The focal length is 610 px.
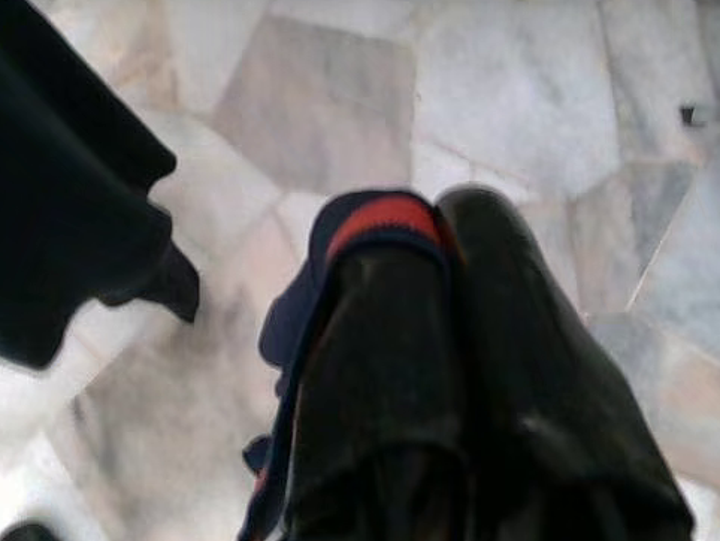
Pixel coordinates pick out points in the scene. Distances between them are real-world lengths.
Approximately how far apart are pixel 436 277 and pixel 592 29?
88.1 cm

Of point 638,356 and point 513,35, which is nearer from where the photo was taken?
point 638,356

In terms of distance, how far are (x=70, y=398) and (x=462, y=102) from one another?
0.60 meters

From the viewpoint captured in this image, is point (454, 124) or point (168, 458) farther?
point (454, 124)

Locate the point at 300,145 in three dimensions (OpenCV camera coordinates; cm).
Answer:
(-7.6, -16.1, 77.0)

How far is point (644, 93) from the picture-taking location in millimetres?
797

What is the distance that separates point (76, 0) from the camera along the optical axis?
2.711ft

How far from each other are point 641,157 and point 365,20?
407mm

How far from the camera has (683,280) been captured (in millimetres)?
720

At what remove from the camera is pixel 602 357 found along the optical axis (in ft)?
0.23

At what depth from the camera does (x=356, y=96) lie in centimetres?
79.2

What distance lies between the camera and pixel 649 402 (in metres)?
0.68

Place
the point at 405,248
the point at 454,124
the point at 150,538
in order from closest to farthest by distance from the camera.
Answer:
the point at 405,248 → the point at 150,538 → the point at 454,124

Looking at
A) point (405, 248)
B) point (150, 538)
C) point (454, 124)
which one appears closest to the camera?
point (405, 248)

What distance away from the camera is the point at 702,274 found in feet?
2.37

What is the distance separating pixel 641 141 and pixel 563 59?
0.15 m

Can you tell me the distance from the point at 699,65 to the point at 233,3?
64.0cm

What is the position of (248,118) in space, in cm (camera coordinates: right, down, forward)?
(-14.6, -19.9, 78.2)

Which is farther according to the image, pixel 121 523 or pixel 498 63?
pixel 498 63

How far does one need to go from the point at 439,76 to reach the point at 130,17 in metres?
0.44

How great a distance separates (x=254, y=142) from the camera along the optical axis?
0.77m

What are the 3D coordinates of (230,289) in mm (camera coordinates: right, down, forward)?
(-154, 22, 712)

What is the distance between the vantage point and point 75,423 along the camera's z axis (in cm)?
66.9
